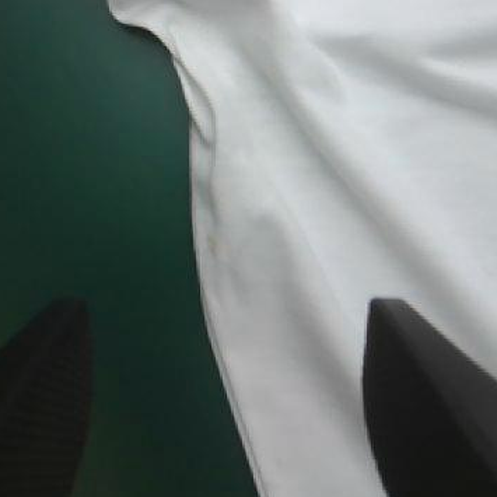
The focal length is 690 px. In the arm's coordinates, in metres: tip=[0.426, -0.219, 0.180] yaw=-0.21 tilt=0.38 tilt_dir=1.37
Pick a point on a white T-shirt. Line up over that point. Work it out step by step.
White T-shirt: pixel (424, 53)
Spot straight below the gripper: (232, 271)
Gap right in the image ≈ 0.062 m
Gap up in the image ≈ 0.065 m
Image right, in the arm's axes = (cos(yaw), sin(yaw)) = (cos(-0.21), sin(-0.21)) = (0.978, -0.208)
Image up, in the arm's axes = (-sin(yaw), cos(yaw)) = (0.208, 0.978)
Move = gap right × image right + gap up × image up = 0.062 × (0.978, -0.208) + 0.065 × (0.208, 0.978) = (0.074, 0.051) m
Goal = tip + move = (0.426, -0.219) + (0.074, 0.051) = (0.500, -0.168) m
Distance to move = √(0.074² + 0.051²) = 0.090 m
Lined up before the move (within 0.02 m)? 0.090 ≥ 0.02, so no
